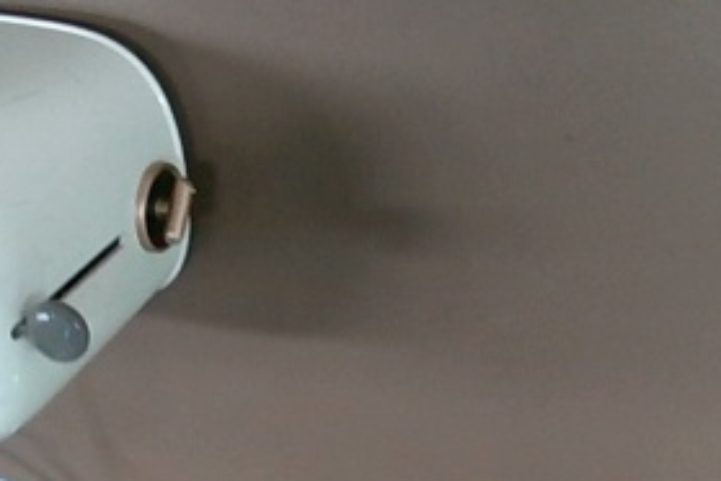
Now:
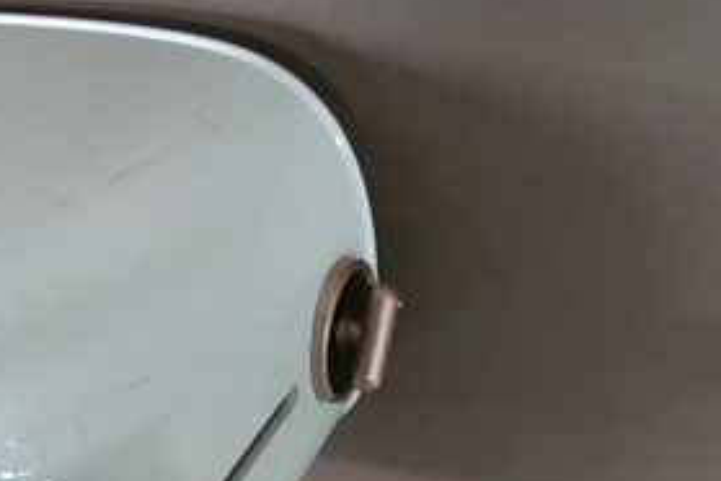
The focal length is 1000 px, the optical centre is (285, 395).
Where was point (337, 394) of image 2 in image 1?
[155, 247]
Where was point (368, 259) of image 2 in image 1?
[177, 167]
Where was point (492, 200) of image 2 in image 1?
[255, 131]
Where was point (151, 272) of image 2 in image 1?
[30, 150]
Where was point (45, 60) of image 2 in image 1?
out of view
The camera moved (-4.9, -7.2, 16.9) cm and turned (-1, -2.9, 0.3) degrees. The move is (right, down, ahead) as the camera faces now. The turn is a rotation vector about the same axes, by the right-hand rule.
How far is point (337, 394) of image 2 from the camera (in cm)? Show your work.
In image 1: (155, 247)
Lens distortion: small
Without the rotation = (155, 247) rotated by (1, 2.9, -0.3) degrees = (205, 230)
Shift in y = 230 - 394 = -164 px
Pixels from centre = 230 - 395 = -165 px
Depth = (focal length * move down - pixels from centre * move ahead) / shift = (1000 * (-7.2) - (-165) * 16.9) / (-164) = (-7200 - (-2788.5)) / (-164) = -4411.5 / (-164) = 26.9 cm
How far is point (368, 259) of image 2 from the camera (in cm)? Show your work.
In image 1: (177, 167)
Lens distortion: small
Without the rotation = (177, 167) rotated by (1, 2.9, -0.3) degrees = (226, 150)
Shift in x = 226 - 368 = -142 px
Pixels from centre = 226 - 285 = -59 px
Depth = (focal length * move right - pixels from centre * move ahead) / shift = (1000 * (-4.9) - (-59) * 16.9) / (-142) = (-4900 - (-997.1)) / (-142) = -3902.9 / (-142) = 27.5 cm
